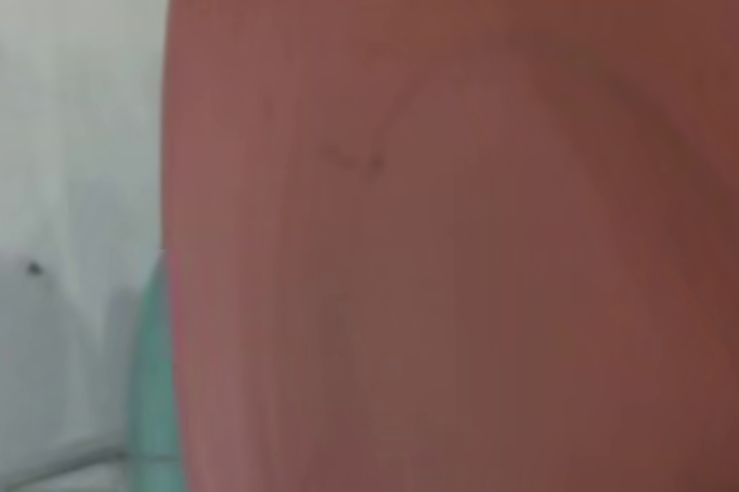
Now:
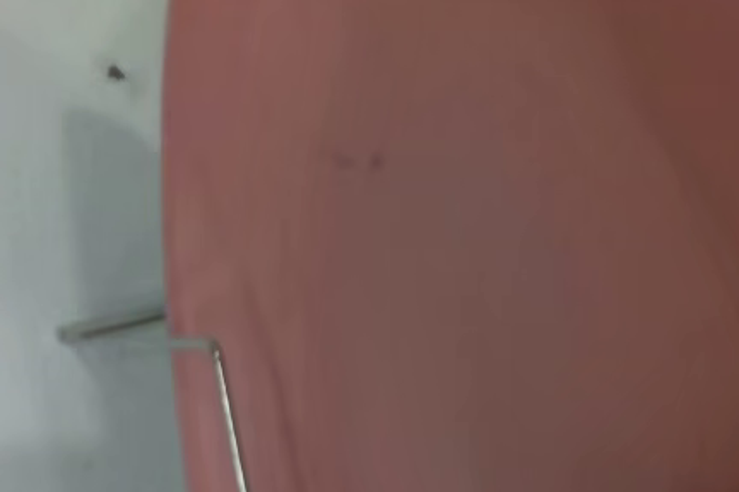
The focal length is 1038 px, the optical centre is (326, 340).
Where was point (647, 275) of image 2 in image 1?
[415, 434]
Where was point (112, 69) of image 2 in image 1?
[31, 265]
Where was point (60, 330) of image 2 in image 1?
out of view
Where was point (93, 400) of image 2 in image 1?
out of view
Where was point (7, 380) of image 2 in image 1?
out of view
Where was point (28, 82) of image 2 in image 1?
out of view
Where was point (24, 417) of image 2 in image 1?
out of view
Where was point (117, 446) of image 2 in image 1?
out of view
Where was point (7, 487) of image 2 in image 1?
out of view
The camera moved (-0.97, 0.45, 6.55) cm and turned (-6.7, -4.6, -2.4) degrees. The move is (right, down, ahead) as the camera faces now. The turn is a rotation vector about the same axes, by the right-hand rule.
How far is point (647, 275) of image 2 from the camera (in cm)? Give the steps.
Match in image 1: (415, 434)
Lens distortion: small
With the camera's turn undone = (415, 434) rotated by (6.7, 4.6, 2.4) degrees = (498, 318)
Disparity in x = 498 − 647 = -149 px
Pixels from centre = 498 − 326 = 172 px
Depth = (focal length × move right − pixels from centre × move ahead) ÷ disparity = (1038 × (-0.97) − 172 × 6.55) ÷ (-149) = (-1006.86 − 1126.6) ÷ (-149) = -2133.46 ÷ (-149) = 14.3 cm
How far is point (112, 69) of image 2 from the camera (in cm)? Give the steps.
Match in image 1: (31, 265)
Lens distortion: small
With the camera's turn undone = (31, 265) rotated by (6.7, 4.6, 2.4) degrees = (121, 133)
Disparity in y = 133 − 69 = 64 px
Pixels from centre = 133 − 340 = -207 px
Depth = (focal length × move down − pixels from centre × move ahead) ÷ disparity = (1038 × 0.45 − (-207) × 6.55) ÷ 64 = (467.1 − (-1355.85)) ÷ 64 = 1822.95 ÷ 64 = 28.5 cm
